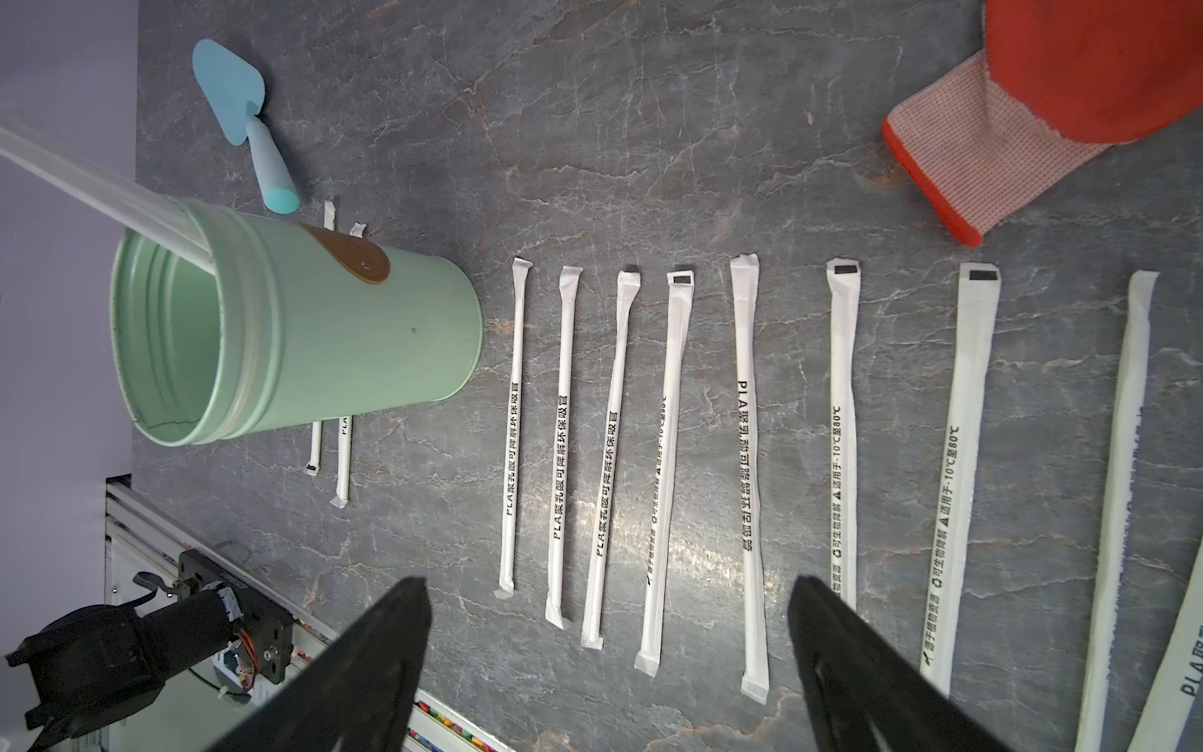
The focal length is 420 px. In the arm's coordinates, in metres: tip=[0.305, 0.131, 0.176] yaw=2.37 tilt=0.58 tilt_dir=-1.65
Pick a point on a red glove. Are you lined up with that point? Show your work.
Red glove: at (1084, 74)
Where the gripper would land: (714, 452)
Gap right in the image ~ 0.146 m
Gap up in the image ~ 0.161 m
Image right, in the arm's axes = (cos(yaw), sin(yaw)) = (cos(2.37), sin(2.37)) = (-0.717, 0.697)
Image up, in the arm's axes = (-sin(yaw), cos(yaw)) = (-0.697, -0.717)
Move = gap right * image right + gap up * image up = 0.146 * (-0.717, 0.697) + 0.161 * (-0.697, -0.717) = (-0.217, -0.014) m
Target = tip + move = (0.305, 0.131) + (-0.217, -0.014) = (0.088, 0.117) m
Length of the move = sqrt((-0.217)**2 + (-0.014)**2) = 0.217 m
Lined up (within 0.02 m)? 0.217 >= 0.02, so no
